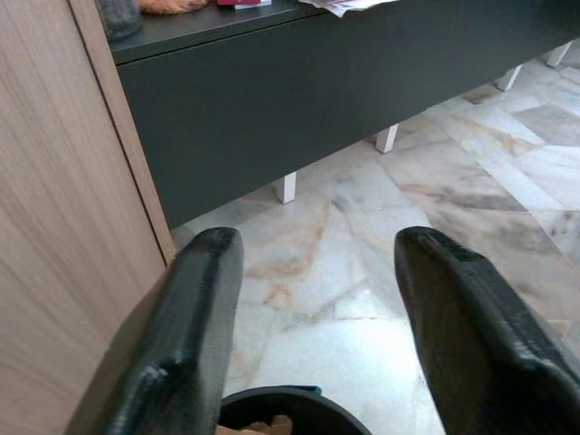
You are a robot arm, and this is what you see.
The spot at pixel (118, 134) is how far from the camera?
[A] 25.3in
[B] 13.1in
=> [B] 13.1in
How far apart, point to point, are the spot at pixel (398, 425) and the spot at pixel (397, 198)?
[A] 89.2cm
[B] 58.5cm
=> [B] 58.5cm
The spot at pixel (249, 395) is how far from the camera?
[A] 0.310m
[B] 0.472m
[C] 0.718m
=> [B] 0.472m
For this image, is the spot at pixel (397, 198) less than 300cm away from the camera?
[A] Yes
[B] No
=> [A] Yes
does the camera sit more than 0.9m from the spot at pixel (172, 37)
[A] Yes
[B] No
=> [B] No
